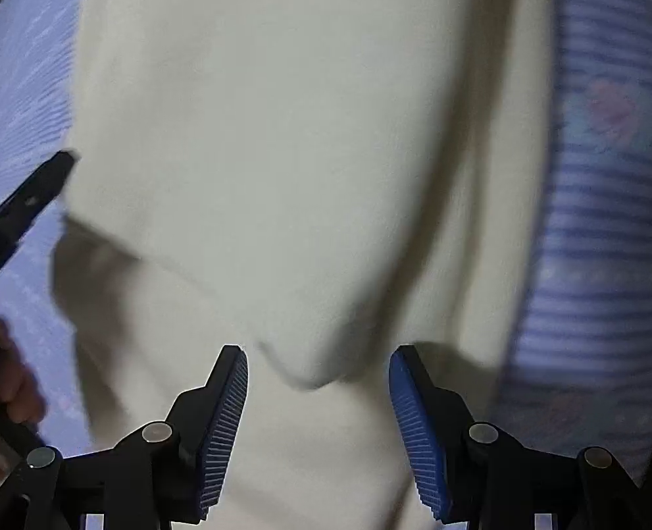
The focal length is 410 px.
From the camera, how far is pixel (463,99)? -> 0.100 m
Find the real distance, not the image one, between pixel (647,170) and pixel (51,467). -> 0.157 m
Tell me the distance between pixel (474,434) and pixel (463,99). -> 0.084 m
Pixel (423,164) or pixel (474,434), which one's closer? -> Pixel (474,434)
